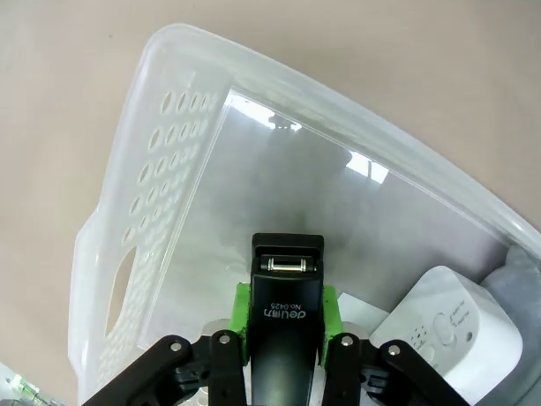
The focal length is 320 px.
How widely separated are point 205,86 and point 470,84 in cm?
13.3

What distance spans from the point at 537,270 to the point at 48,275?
32.5 cm

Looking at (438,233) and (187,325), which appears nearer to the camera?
(438,233)

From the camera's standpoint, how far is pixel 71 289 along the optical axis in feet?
0.65

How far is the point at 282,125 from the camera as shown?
0.15 m

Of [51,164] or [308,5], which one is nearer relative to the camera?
[308,5]

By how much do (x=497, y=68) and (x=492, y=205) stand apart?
7.4cm

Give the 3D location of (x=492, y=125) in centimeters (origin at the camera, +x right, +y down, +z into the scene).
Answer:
(11.6, -4.1, 13.7)

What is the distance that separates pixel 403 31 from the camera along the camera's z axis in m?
0.13

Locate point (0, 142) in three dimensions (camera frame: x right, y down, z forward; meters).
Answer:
(-0.189, -0.044, 0.166)

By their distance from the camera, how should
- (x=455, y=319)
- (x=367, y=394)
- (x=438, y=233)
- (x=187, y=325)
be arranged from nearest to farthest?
(x=367, y=394) < (x=455, y=319) < (x=438, y=233) < (x=187, y=325)

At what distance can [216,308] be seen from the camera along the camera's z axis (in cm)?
19.1

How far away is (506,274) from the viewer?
0.15 metres

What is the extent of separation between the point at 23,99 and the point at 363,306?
247 mm

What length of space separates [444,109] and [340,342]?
0.12 m

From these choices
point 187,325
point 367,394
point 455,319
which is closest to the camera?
point 367,394

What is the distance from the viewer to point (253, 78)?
144 mm

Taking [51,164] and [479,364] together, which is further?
[51,164]

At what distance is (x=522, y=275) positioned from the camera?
13.7 cm

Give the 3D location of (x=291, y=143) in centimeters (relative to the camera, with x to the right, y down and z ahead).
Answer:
(1.0, -2.8, 15.2)

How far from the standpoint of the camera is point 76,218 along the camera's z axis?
7.06 inches

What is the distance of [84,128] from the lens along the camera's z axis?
15.9cm

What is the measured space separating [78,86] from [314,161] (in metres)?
0.14
